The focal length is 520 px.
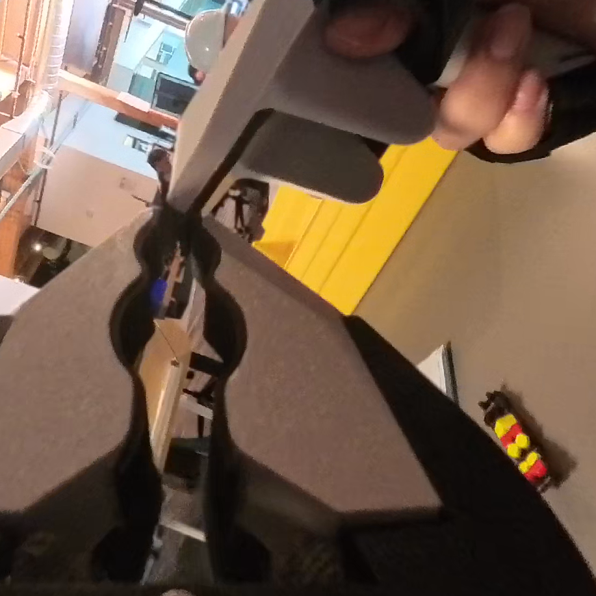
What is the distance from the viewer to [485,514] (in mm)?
72

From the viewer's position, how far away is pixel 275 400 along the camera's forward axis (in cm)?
8.1

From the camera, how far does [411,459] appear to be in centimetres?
7.7

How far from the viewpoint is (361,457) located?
0.07 m

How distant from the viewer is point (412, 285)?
54.6 cm

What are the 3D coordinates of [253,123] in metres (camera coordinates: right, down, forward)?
(-0.014, -0.051, 0.152)

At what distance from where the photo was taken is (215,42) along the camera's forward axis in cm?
181.0

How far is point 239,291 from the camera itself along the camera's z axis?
103 millimetres

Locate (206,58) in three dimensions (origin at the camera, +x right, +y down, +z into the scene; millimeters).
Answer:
(-338, -874, 1833)

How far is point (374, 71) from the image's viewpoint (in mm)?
151

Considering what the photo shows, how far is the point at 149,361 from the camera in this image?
67.3 cm

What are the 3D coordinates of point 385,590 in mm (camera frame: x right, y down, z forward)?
(9, 31, 62)
